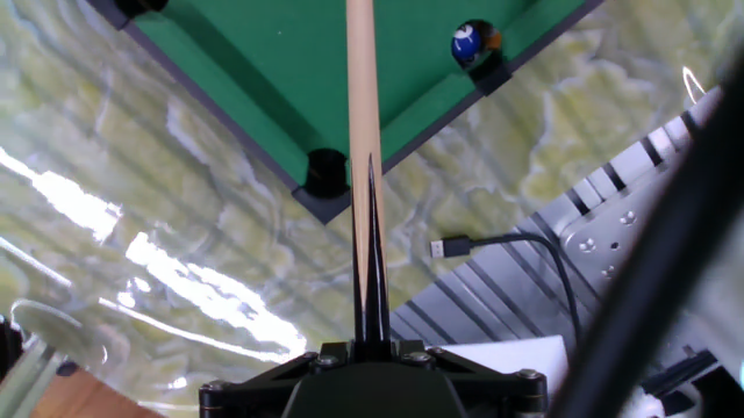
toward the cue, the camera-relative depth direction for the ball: closer
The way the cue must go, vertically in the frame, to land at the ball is up.
